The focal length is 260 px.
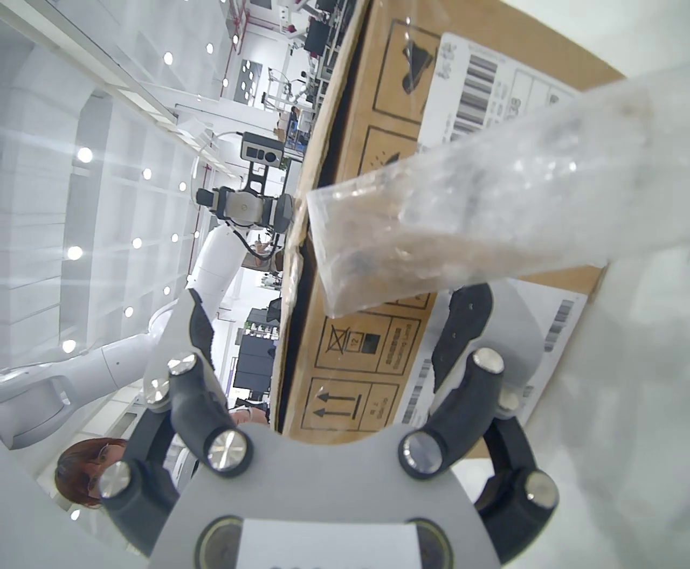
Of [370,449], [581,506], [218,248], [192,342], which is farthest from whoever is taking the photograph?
[218,248]

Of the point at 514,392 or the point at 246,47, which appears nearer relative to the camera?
the point at 514,392

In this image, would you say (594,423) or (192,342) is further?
(594,423)

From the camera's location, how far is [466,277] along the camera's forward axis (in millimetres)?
86

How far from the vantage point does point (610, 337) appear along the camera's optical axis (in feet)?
0.418

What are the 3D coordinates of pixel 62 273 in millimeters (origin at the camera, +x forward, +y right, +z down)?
(3888, -4403, -10)

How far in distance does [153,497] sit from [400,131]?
138 mm

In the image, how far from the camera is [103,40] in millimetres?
3259

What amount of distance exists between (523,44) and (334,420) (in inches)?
7.77

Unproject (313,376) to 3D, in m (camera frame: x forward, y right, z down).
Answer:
(0.123, -0.011, 0.049)

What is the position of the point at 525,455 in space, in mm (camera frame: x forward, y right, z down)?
(64, 51, 49)

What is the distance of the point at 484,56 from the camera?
10.1 centimetres

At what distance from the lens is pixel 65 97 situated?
10.733ft

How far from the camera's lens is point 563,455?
0.451 feet

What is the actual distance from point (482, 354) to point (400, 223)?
1.86 inches

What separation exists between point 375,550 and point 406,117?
0.130 metres

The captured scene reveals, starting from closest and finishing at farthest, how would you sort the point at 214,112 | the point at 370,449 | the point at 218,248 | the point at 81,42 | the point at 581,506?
the point at 370,449, the point at 581,506, the point at 218,248, the point at 81,42, the point at 214,112

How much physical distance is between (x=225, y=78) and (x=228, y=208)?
7660mm

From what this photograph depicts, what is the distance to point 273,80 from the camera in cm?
552.5

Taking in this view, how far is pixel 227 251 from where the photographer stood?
0.496m

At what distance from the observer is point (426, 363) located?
13.0 centimetres

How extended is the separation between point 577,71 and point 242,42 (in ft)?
26.519

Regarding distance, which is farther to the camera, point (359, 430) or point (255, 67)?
point (255, 67)
